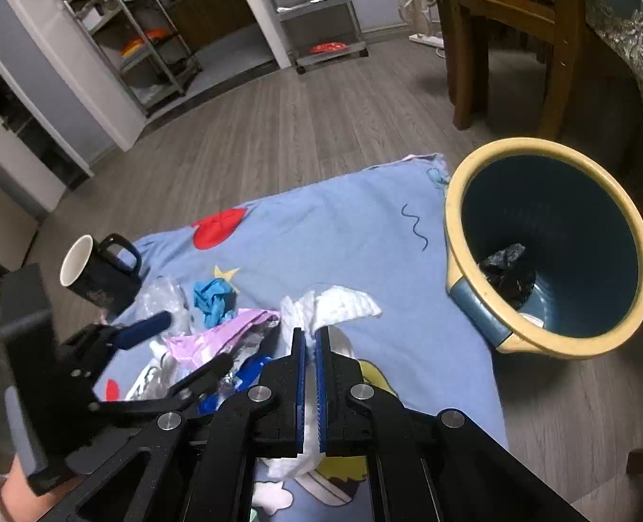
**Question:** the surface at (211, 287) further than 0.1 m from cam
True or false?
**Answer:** true

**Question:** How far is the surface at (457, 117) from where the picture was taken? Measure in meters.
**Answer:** 0.664 m

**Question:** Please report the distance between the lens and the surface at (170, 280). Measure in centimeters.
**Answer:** 32.6 cm

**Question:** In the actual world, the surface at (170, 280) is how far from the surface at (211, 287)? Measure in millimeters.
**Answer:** 78 mm

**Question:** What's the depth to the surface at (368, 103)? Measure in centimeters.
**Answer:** 85.4 cm

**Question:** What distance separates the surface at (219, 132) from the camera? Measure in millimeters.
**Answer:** 1069 mm

